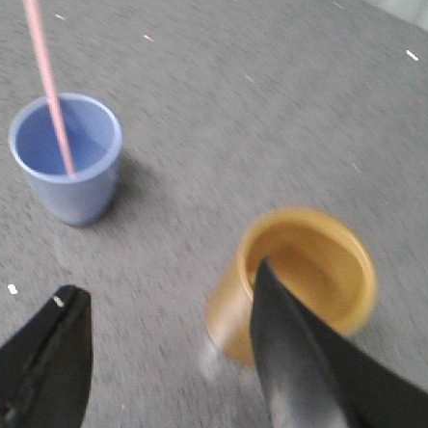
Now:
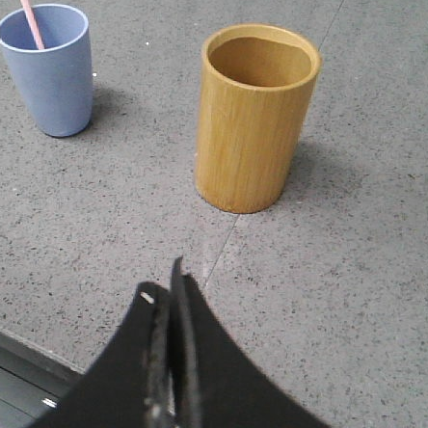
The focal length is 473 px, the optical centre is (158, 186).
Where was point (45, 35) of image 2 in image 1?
[70, 121]
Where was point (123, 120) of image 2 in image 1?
[143, 211]
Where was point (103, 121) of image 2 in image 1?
[121, 208]
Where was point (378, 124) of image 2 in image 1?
[420, 271]
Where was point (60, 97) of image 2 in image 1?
[75, 206]
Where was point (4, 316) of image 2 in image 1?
out of view
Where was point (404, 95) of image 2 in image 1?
out of view
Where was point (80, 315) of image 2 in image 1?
out of view
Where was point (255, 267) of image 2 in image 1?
out of view
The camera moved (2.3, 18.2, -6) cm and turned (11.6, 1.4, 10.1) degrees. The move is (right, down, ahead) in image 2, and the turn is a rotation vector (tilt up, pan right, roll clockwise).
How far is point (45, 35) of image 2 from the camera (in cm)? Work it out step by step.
In image 1: (70, 121)
Lens distortion: small
With the camera's turn undone = (70, 121) rotated by (-11.6, -1.4, -10.1) degrees = (57, 234)
Parallax in y = 234 - 35 = 199 px
Pixels from centre = 234 - 186 = 48 px
Depth = (focal length · move down - pixels from centre · move ahead) / parallax = (473 · 18.2 - 48 · (-6)) / 199 = (8608.6 - (-288)) / 199 = 8896.6 / 199 = 44.7 cm
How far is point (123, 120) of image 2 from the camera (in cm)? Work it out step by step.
In image 1: (143, 211)
Lens distortion: small
With the camera's turn undone = (143, 211) rotated by (-11.6, -1.4, -10.1) degrees = (144, 312)
Parallax in y = 312 - 120 = 192 px
Pixels from centre = 312 - 186 = 126 px
Depth = (focal length · move down - pixels from centre · move ahead) / parallax = (473 · 18.2 - 126 · (-6)) / 192 = (8608.6 - (-756)) / 192 = 9364.6 / 192 = 48.8 cm
